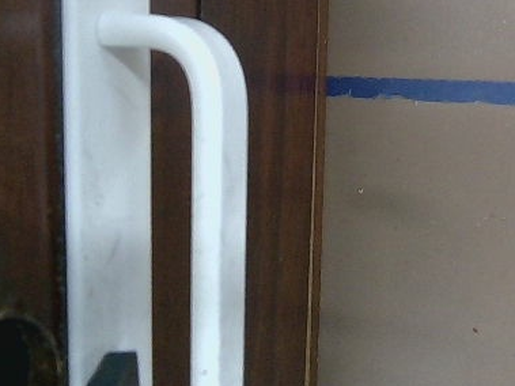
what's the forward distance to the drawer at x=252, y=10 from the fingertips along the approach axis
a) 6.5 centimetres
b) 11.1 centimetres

a

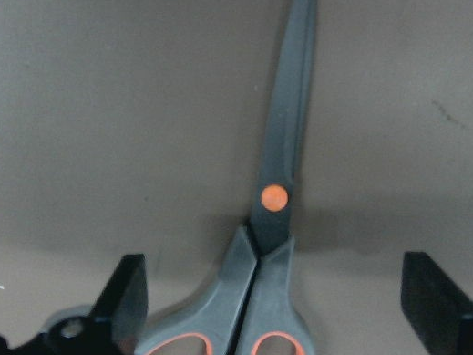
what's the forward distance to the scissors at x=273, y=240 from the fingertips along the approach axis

0.6 centimetres

